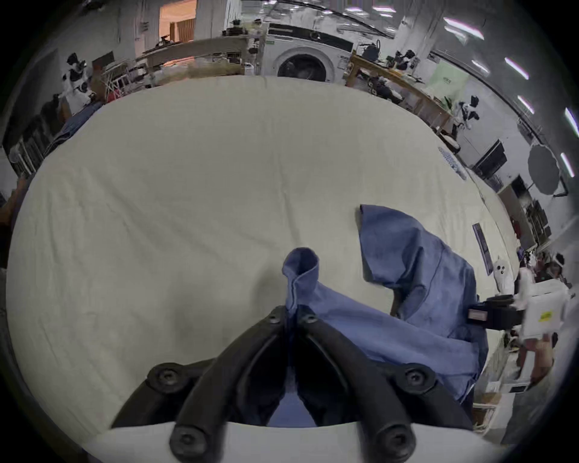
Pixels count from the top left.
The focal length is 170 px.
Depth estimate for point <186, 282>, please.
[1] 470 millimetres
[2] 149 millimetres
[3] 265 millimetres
[2] 149 millimetres
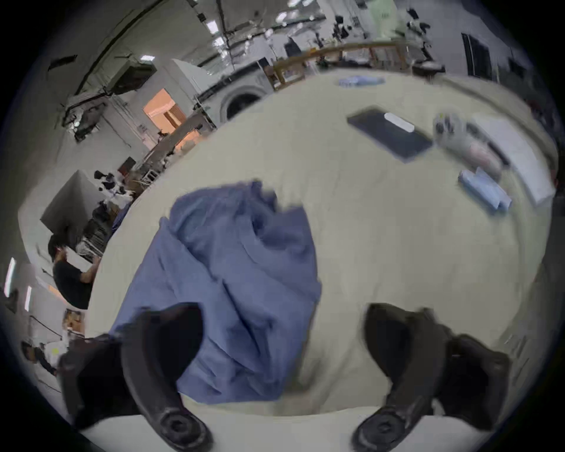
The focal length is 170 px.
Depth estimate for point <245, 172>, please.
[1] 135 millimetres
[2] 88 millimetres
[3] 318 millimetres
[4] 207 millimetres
[3] 318 millimetres
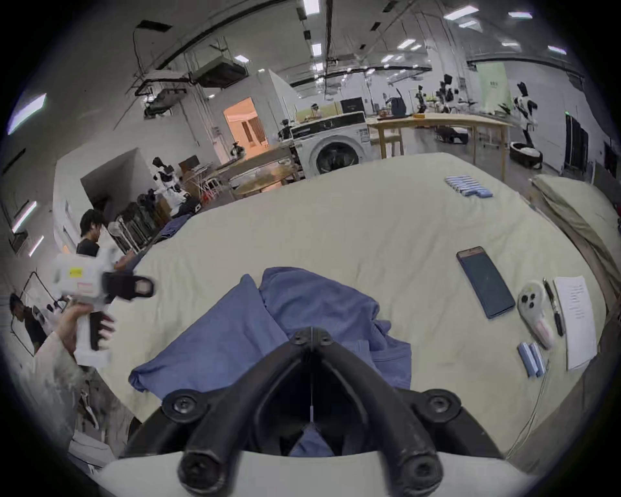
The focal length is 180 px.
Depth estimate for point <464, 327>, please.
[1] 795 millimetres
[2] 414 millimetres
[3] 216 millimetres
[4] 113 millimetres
[3] 216 millimetres
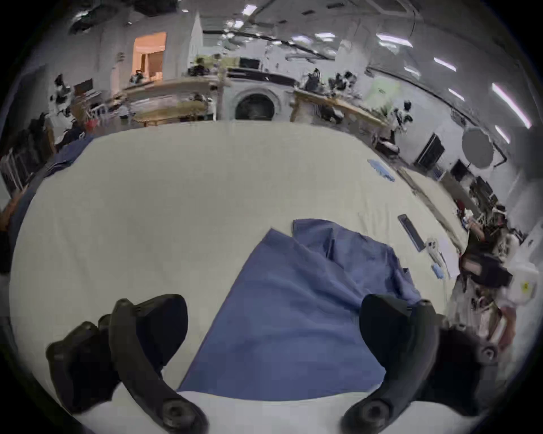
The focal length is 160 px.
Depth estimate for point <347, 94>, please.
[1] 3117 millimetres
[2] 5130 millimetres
[1] 3117 millimetres
